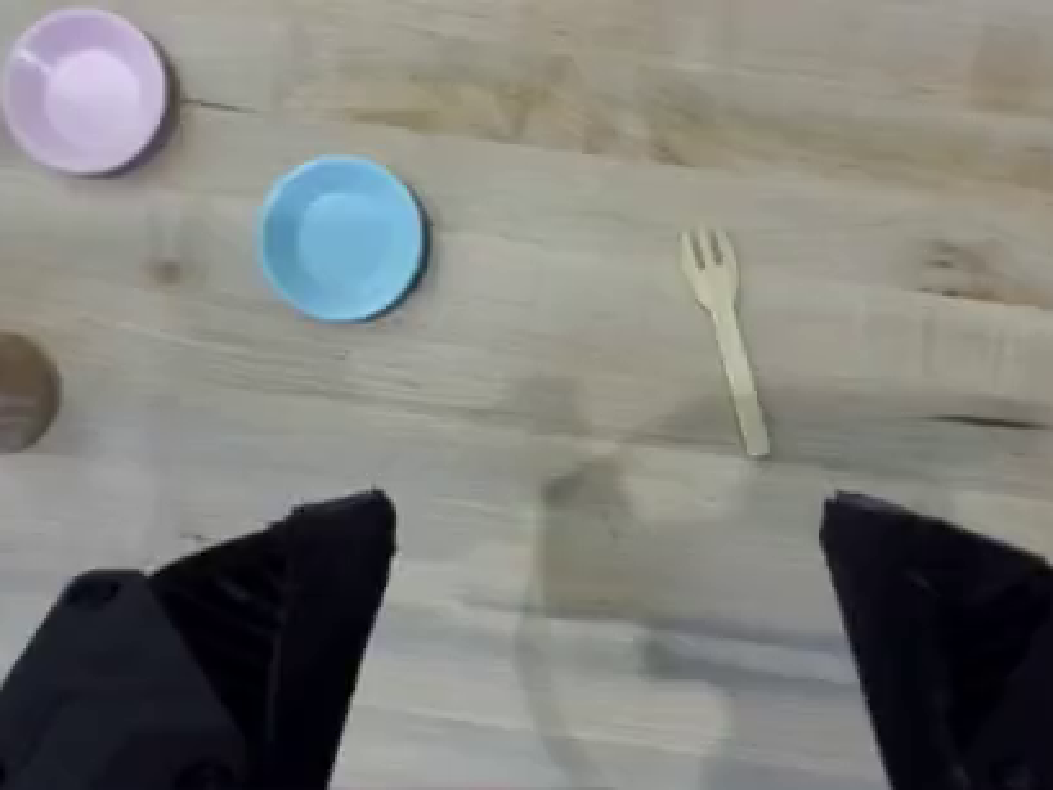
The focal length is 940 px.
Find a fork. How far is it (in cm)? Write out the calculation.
Location: (709, 256)
Opposite edges: (698, 230), (769, 443)
Size in pixels = √((769 - 698)² + (443 - 230)²) = 225 px
Physical size ≈ 10.9 cm
Depth = focal length · physical size / size in pixels = 940 · 10.9 / 225 = 45.5 cm
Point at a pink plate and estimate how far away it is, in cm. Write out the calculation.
Location: (86, 78)
Opposite edges: (5, 65), (164, 118)
Size in pixels = √((164 - 5)² + (118 - 65)²) = 168 px
Physical size ≈ 8.1 cm
Depth = focal length · physical size / size in pixels = 940 · 8.1 / 168 = 45.3 cm
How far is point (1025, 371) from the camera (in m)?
0.462
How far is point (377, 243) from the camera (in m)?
0.456
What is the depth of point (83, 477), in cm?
46.1
